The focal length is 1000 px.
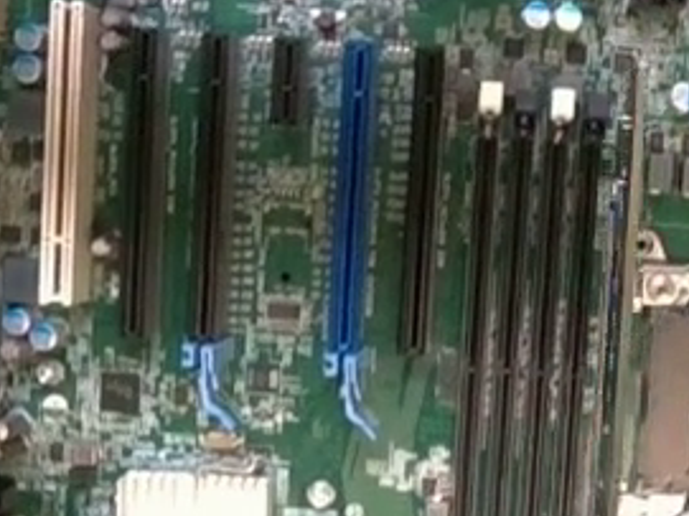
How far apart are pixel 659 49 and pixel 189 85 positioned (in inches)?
5.51

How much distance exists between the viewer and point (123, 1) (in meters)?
0.31

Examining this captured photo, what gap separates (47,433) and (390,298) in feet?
0.36

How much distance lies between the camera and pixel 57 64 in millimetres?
296

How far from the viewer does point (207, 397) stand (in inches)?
11.58

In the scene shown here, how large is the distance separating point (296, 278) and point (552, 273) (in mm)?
77

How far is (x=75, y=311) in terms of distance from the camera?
1.035ft

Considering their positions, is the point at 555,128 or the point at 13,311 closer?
the point at 555,128

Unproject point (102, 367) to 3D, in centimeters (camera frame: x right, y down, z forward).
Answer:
(-7.1, 3.3, 31.6)

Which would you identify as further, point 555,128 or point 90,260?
point 90,260

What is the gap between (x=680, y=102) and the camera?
0.28 metres

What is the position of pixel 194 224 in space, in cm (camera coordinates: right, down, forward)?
(-4.3, -1.0, 30.4)

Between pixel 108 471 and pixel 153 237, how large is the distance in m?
0.07

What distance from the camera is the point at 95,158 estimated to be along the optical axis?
310 mm

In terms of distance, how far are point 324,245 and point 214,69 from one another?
0.194 feet

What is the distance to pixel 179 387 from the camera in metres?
0.31

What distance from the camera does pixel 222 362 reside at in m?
0.31

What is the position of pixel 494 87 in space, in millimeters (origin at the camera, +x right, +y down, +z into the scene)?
(42, -48, 280)

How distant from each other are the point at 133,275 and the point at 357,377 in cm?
7.0

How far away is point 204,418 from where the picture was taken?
0.31 metres
